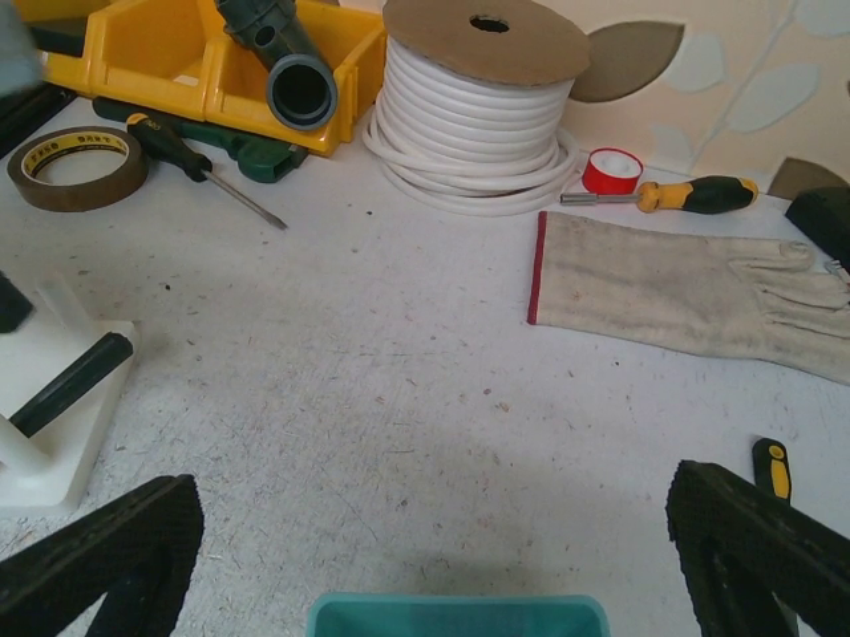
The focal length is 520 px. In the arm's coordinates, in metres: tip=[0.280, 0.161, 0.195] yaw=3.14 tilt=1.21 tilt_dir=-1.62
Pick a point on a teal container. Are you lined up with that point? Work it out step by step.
Teal container: pixel (338, 613)
Going straight down, the gripper lands: below the picture
Offset right in the picture ≈ -0.022 m
Offset up in the picture ≈ 0.006 m
Picture right, in the arm's axes = (cos(yaw), sin(yaw)) = (cos(3.14), sin(3.14)) = (-1.000, 0.002)
Picture up, in the arm's axes = (-sin(yaw), cos(yaw)) = (-0.002, -1.000)
Move = offset right × picture right + offset up × picture up = -0.022 × (-1.000, 0.002) + 0.006 × (-0.002, -1.000) = (0.022, -0.006) m
Target = tip + move = (0.280, 0.161) + (0.022, -0.006) = (0.302, 0.155) m
Distance to move = √(0.022² + (-0.006)²) = 0.023 m
Lined up (within 0.02 m)? 0.023 ≥ 0.02, so no
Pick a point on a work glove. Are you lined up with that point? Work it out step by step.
Work glove: pixel (727, 297)
Going straight down, the gripper lands: below the picture
Offset right in the picture ≈ 0.233 m
Offset up in the picture ≈ 0.220 m
Picture right, in the arm's axes = (cos(yaw), sin(yaw)) = (cos(3.14), sin(3.14)) = (-1.000, 0.002)
Picture up, in the arm's axes = (-sin(yaw), cos(yaw)) = (-0.002, -1.000)
Move = offset right × picture right + offset up × picture up = 0.233 × (-1.000, 0.002) + 0.220 × (-0.002, -1.000) = (-0.233, -0.220) m
Target = tip + move = (0.280, 0.161) + (-0.233, -0.220) = (0.047, -0.059) m
Distance to move = √((-0.233)² + (-0.220)²) = 0.320 m
Lined up (within 0.02 m)? 0.320 ≥ 0.02, so no
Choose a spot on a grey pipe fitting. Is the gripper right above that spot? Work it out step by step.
Grey pipe fitting: pixel (302, 96)
Going straight down, the gripper lands: below the picture
Offset right in the picture ≈ -0.096 m
Offset up in the picture ≈ 0.388 m
Picture right, in the arm's axes = (cos(yaw), sin(yaw)) = (cos(3.14), sin(3.14)) = (-1.000, 0.002)
Picture up, in the arm's axes = (-sin(yaw), cos(yaw)) = (-0.002, -1.000)
Move = offset right × picture right + offset up × picture up = -0.096 × (-1.000, 0.002) + 0.388 × (-0.002, -1.000) = (0.095, -0.388) m
Target = tip + move = (0.280, 0.161) + (0.095, -0.388) = (0.375, -0.227) m
Distance to move = √(0.095² + (-0.388)²) = 0.399 m
Lined up (within 0.02 m)? 0.399 ≥ 0.02, so no
